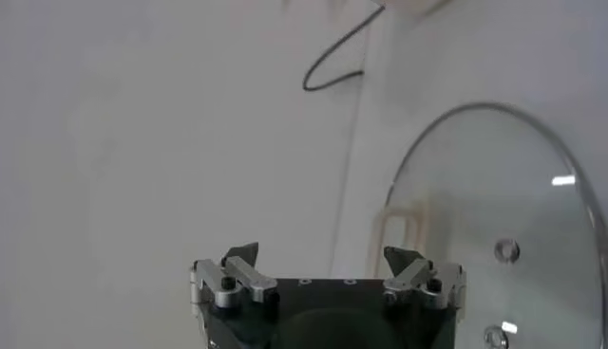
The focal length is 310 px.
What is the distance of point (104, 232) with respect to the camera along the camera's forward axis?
21.14 inches

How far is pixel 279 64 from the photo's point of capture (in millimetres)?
637

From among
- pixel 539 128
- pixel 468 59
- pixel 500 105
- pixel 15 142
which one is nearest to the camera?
pixel 539 128

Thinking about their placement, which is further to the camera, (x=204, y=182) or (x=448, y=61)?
(x=204, y=182)

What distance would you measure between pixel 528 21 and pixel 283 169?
0.444 m

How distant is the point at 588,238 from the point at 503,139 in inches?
4.04

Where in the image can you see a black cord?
(328, 54)

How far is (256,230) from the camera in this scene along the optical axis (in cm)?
59.6

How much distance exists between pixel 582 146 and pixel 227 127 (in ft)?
1.718

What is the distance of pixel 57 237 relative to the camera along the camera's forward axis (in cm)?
52.0

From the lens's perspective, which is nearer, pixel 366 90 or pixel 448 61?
pixel 448 61

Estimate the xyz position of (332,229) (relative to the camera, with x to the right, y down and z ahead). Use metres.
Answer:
(0.057, 0.098, 0.622)

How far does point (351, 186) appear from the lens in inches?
23.75

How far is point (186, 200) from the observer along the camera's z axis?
1.882ft

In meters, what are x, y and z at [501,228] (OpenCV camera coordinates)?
(0.166, 0.041, 0.261)

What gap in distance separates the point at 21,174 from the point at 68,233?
124 millimetres

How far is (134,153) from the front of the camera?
561mm

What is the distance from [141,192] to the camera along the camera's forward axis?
0.557 meters
